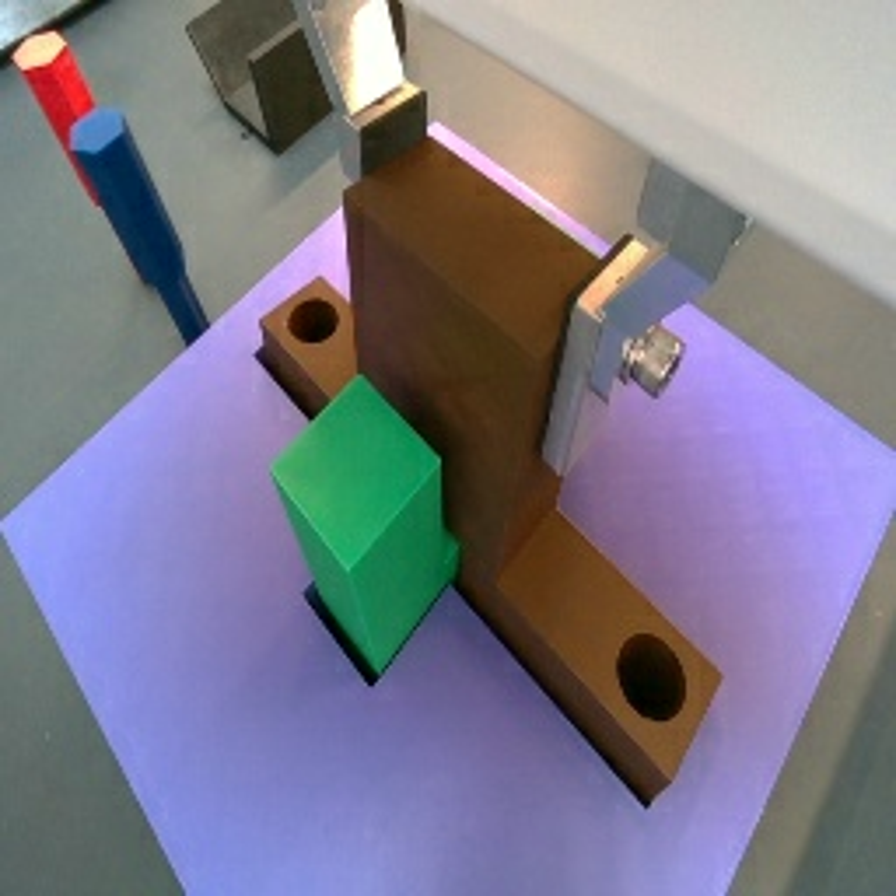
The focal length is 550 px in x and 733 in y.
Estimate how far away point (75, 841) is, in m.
0.204
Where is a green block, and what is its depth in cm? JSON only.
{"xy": [358, 491], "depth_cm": 13.2}
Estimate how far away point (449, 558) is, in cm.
17.3
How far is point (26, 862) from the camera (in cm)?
20.2
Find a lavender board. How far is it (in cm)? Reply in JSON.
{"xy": [162, 561], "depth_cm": 18.7}
